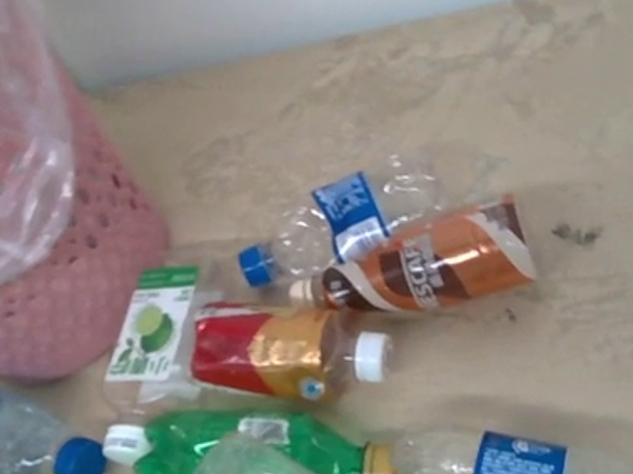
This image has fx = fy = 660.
Prompt: Tell me how much more distant the spot at (174, 40) is than the spot at (476, 149). I need it in cm.
Response: 20.4 cm.

Prompt: Check: the spot at (366, 458) nearer than 28 cm to camera? (Y/N)
Response: N.

Prompt: What's the depth to the spot at (199, 224) in cm?
Response: 57.3 cm.

Prompt: What distance separates the spot at (304, 428) from the camera in cm?
Response: 38.1 cm.

Prompt: need distance the spot at (304, 428) to the spot at (174, 40)
I need it in cm.
Response: 48.8 cm.

Prompt: Which is further into the scene, the spot at (349, 368) or the spot at (191, 95)?
Response: The spot at (191, 95).

Prompt: What is the distance between the spot at (349, 368) and the spot at (476, 149), measured point to point in cm?
Response: 21.4 cm.

